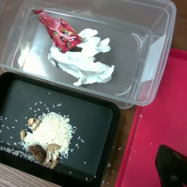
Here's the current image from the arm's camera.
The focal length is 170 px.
Q: I want to know how far the red wrapper @ 60,30 is from the black tray @ 88,117.
A: 20.2 cm.
Q: What's the range from the camera to the black tray @ 88,117?
A: 37.3 cm.
Q: What's the camera's distance to the food scraps @ 47,132?
A: 36.4 cm.
Q: Tell me how far it is between the white napkin @ 85,59 and the food scraps @ 47,132.
A: 17.8 cm.
Q: Estimate the distance that separates the point at 96,70 and the point at 159,65.
A: 11.7 cm.
Q: how far away is the red wrapper @ 60,30 from the camera in this shot
A: 37.0 cm.
Q: depth from camera for the white napkin @ 85,59
A: 34.4 cm.
